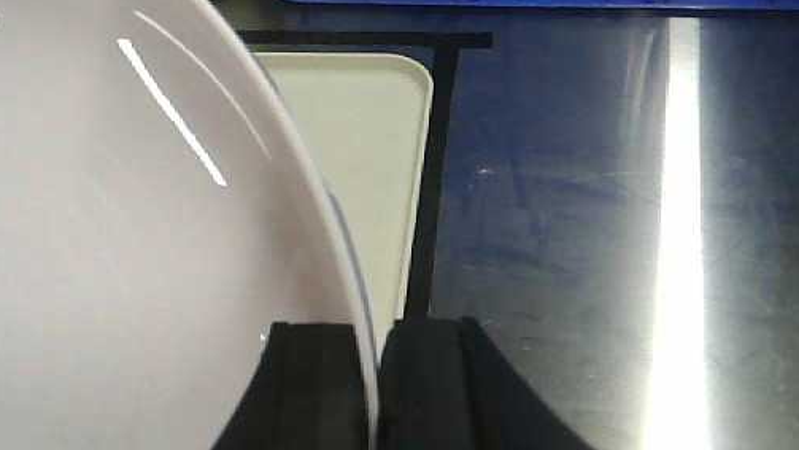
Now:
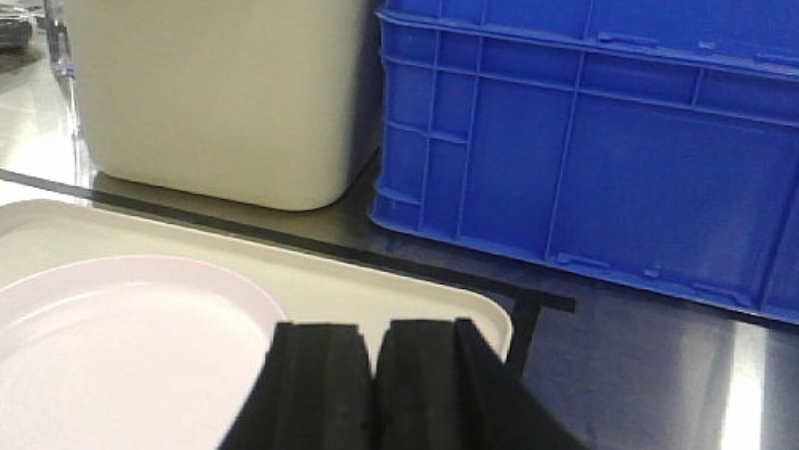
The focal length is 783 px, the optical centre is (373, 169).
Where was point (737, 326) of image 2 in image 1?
[652, 23]
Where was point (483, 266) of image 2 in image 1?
[399, 19]
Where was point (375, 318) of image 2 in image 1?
[302, 102]
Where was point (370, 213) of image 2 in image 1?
out of view
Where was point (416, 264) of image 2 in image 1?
[333, 33]
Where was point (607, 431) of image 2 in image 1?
[531, 160]
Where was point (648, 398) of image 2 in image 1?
[567, 117]
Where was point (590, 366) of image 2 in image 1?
[511, 99]
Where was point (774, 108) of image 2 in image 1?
out of view
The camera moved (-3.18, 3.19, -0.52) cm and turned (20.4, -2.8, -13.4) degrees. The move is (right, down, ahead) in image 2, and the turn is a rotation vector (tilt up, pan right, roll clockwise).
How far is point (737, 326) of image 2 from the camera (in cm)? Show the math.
Match in image 1: (652, 23)
Lens distortion: small
Without the rotation = (652, 23) rotated by (-20.4, 2.8, 13.4) degrees = (694, 378)
Parallax in y = 378 - 326 = 52 px
Pixels from centre = 378 - 169 = 209 px
Depth = (focal length × move down - pixels from centre × move ahead) / parallax = (783 × 3.19 - 209 × (-0.52)) / 52 = (2497.77 - (-108.68)) / 52 = 2606.45 / 52 = 50.1 cm
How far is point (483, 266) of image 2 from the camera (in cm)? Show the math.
Match in image 1: (399, 19)
Lens distortion: small
Without the rotation = (399, 19) rotated by (-20.4, 2.8, 13.4) degrees = (439, 313)
Parallax in y = 313 - 266 = 47 px
Pixels from centre = 313 - 169 = 144 px
Depth = (focal length × move down - pixels from centre × move ahead) / parallax = (783 × 3.19 - 144 × (-0.52)) / 47 = (2497.77 - (-74.88)) / 47 = 2572.65 / 47 = 54.7 cm
